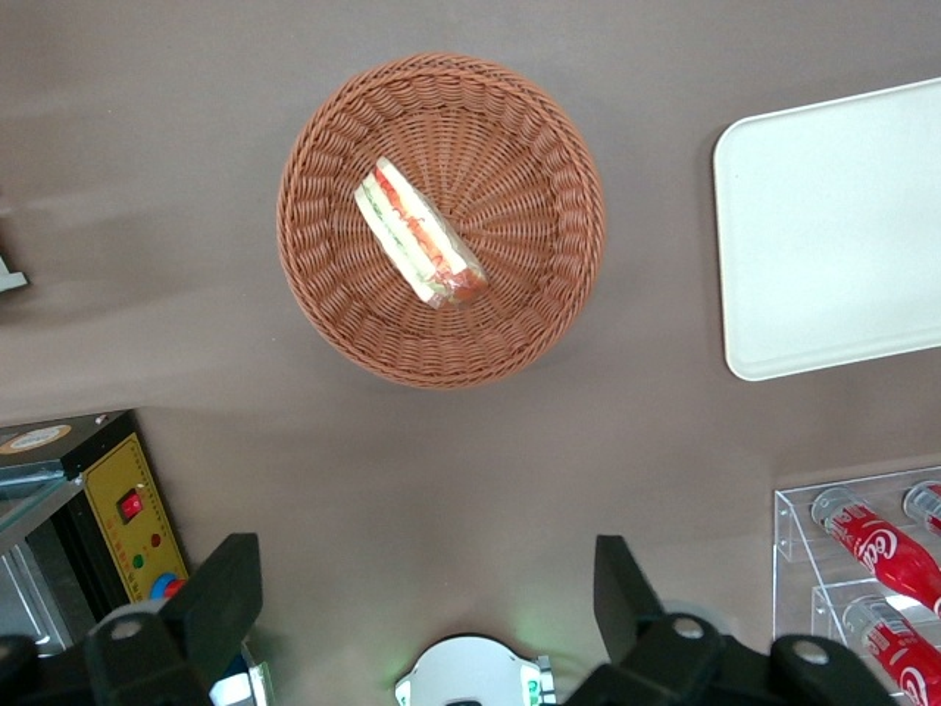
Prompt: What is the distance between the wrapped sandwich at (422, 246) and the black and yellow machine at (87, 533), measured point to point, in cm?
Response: 40.5

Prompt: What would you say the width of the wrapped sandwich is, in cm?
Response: 5.6

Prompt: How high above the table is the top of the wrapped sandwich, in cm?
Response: 12.8

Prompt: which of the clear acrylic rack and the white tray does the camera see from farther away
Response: clear acrylic rack

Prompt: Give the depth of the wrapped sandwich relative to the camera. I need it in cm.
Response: 46.3

